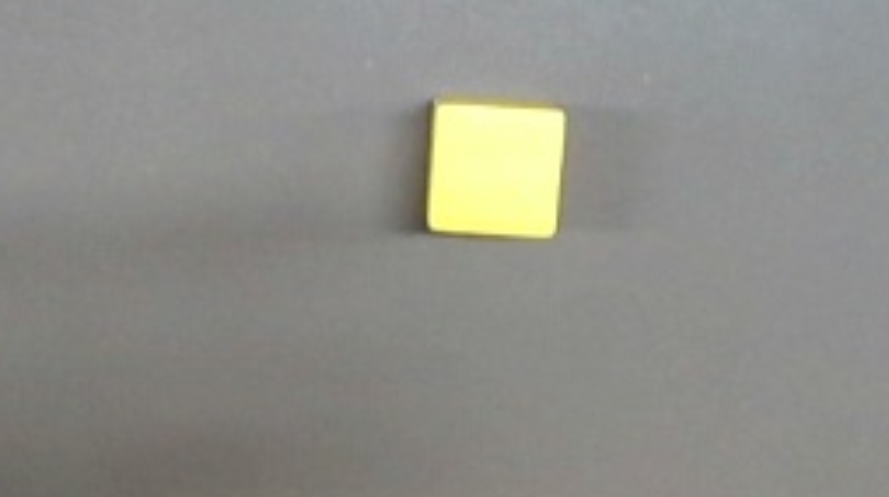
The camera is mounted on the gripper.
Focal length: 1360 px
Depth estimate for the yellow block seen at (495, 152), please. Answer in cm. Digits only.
53.1
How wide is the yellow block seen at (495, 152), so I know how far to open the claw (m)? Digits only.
0.051
